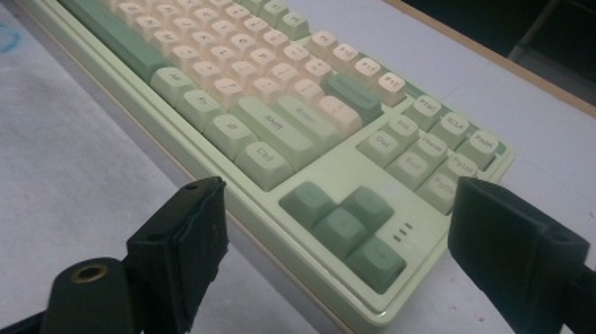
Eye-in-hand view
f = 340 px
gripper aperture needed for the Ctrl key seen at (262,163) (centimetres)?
2.2

